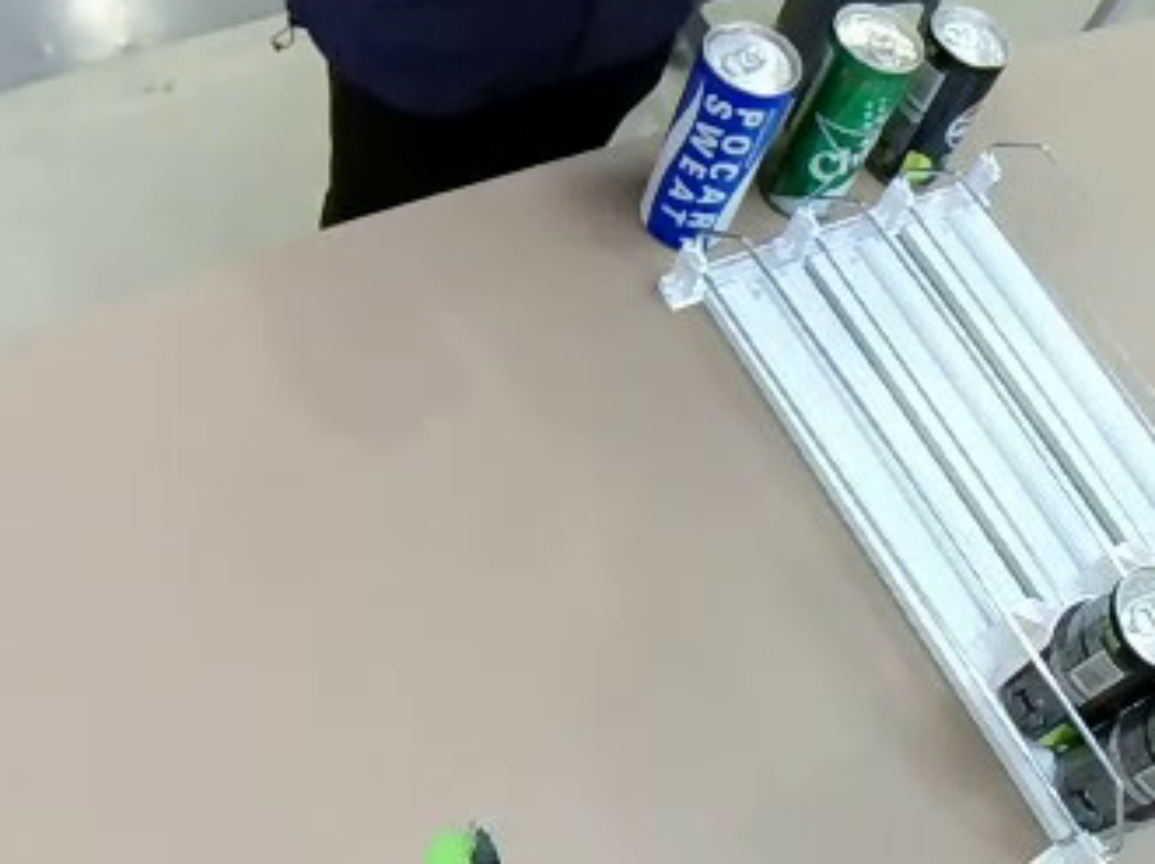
Prompt: How broad is the blue can at (740,96) (cm)? Round it.
Response: About 5 cm

Prompt: Work out how far the blue can at (740,96) is from the camera's viewpoint. Use cm. Round it.
Response: About 61 cm

